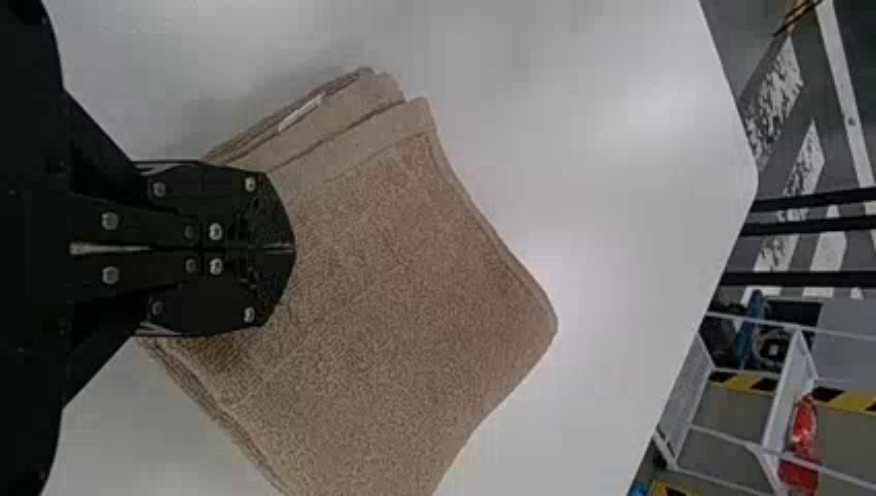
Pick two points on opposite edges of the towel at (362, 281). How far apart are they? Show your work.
True span ~ 16.6 cm
Opposite edges: (218, 420), (461, 188)
Apparent span = sqrt((461 - 218)**2 + (420 - 188)**2) = 336 px
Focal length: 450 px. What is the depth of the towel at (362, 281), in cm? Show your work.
Depth = focal length * true span / apparent span = 450 * 16.6 / 336 = 22.2 cm
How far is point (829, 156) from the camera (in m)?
3.815
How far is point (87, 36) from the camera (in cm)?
18.3
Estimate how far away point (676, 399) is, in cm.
189.5
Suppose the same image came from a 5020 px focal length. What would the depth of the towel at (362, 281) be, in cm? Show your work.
Depth = focal length * true span / apparent span = 5020 * 16.6 / 336 = 248.0 cm
